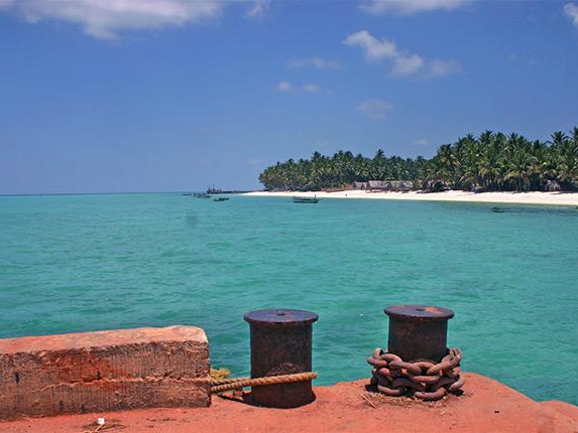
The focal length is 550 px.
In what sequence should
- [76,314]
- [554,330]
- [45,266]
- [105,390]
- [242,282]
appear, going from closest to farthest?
[105,390] → [554,330] → [76,314] → [242,282] → [45,266]

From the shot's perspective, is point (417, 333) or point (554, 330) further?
point (554, 330)

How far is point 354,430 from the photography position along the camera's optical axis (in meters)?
5.07

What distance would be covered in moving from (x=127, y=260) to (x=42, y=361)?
83.6ft

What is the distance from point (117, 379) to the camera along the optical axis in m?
5.21

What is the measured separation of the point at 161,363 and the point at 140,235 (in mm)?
43630

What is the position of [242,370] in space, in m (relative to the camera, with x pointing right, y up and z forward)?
(-0.86, -2.88, 10.30)

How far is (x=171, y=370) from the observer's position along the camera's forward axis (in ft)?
17.4

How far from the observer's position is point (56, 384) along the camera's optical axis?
511 cm

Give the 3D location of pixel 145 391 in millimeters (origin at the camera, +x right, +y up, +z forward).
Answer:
(-1359, -1663, 5267)

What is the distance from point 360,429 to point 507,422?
1.47 meters

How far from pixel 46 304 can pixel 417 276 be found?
13857mm

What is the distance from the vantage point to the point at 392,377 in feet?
19.4

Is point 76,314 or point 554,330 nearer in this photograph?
point 554,330

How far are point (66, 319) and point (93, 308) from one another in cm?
153

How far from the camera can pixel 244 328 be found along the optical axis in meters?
13.6

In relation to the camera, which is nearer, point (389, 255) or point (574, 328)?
point (574, 328)

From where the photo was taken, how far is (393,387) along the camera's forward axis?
589 centimetres

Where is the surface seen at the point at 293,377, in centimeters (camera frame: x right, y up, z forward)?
(4, -164, 559)

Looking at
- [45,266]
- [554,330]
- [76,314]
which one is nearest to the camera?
[554,330]

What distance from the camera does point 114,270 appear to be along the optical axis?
25.9 m

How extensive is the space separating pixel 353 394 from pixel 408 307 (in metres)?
1.16

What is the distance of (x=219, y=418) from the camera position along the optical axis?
522cm
